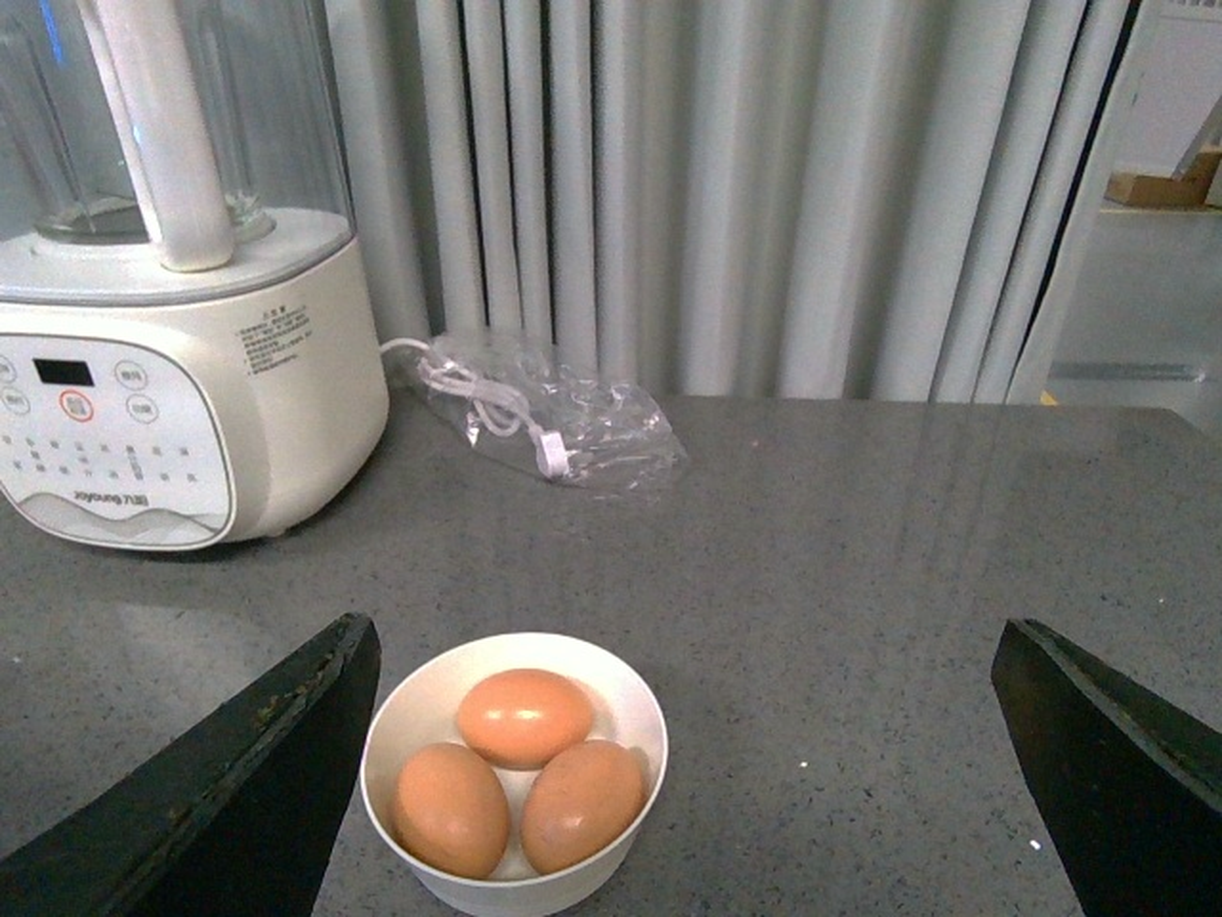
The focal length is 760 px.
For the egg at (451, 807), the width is 43 mm.
